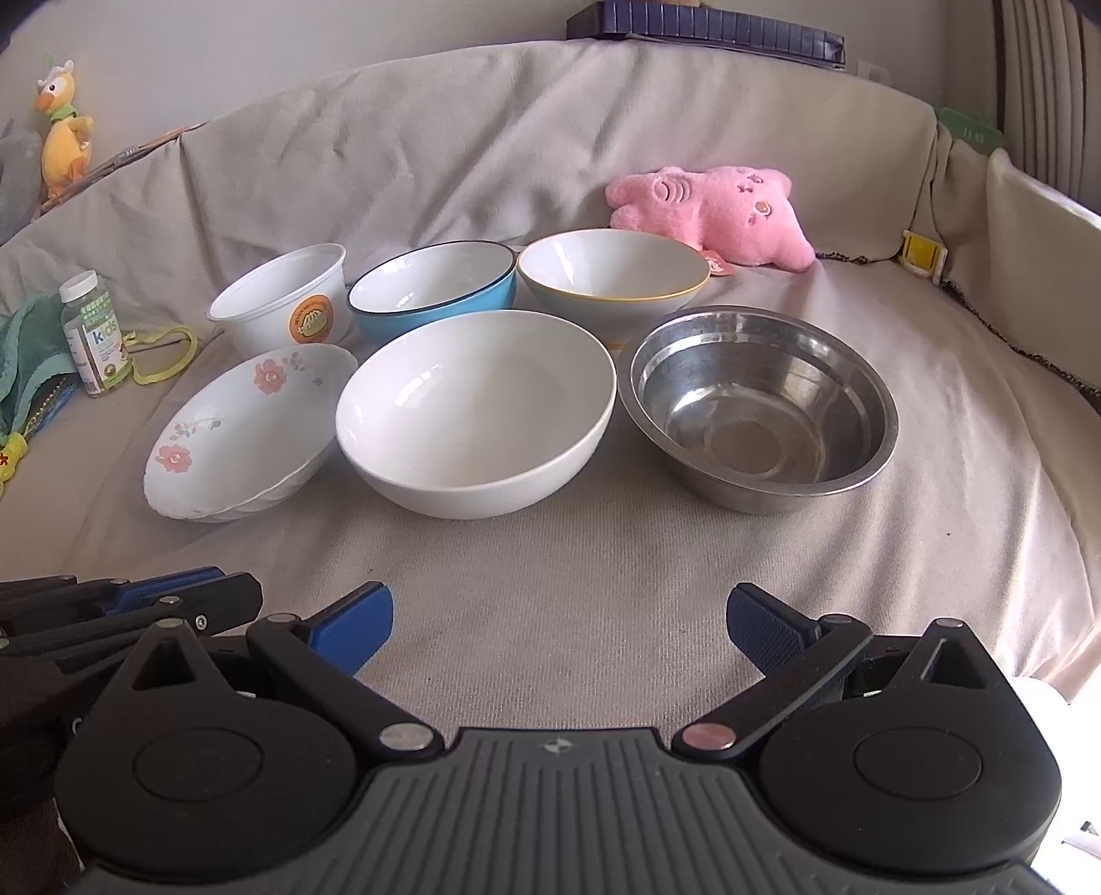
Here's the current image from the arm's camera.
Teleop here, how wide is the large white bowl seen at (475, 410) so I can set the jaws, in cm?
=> 15.4 cm
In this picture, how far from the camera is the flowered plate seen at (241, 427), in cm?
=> 36.8 cm
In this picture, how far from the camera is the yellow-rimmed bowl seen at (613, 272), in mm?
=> 440 mm
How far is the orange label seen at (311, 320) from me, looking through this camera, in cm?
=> 40.3 cm
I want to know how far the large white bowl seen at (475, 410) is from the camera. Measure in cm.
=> 33.0 cm
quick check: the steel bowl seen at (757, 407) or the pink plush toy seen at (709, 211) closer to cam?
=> The steel bowl
